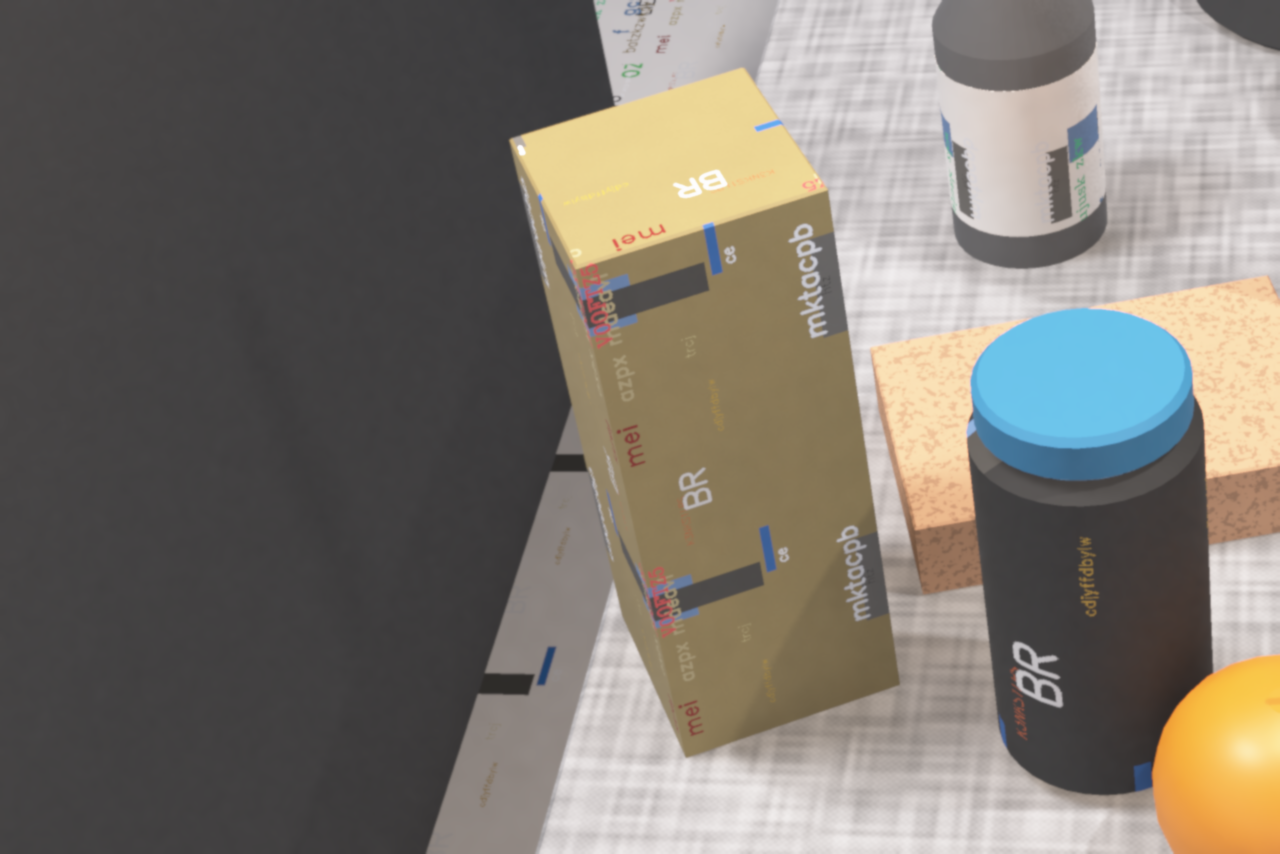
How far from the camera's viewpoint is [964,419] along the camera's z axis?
0.851m

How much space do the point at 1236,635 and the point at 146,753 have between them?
0.622 metres

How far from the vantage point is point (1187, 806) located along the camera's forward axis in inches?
26.98

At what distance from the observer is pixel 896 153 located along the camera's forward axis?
3.385 feet

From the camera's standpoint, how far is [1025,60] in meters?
0.901

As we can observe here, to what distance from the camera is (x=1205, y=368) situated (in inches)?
33.50

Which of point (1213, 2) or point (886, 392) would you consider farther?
point (1213, 2)

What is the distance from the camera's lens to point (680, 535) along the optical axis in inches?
29.16

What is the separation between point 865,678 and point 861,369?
165 millimetres

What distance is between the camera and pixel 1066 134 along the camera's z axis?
3.033 feet

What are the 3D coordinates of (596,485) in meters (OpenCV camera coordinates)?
(-0.014, 0.018, 0.797)

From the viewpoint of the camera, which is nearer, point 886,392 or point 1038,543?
point 1038,543

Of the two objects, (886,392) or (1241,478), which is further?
(886,392)

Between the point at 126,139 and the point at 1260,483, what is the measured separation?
0.623 meters

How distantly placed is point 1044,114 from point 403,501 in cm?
75.9

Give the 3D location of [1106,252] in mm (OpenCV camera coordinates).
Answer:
(174, -65, 958)

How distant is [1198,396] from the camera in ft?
2.758
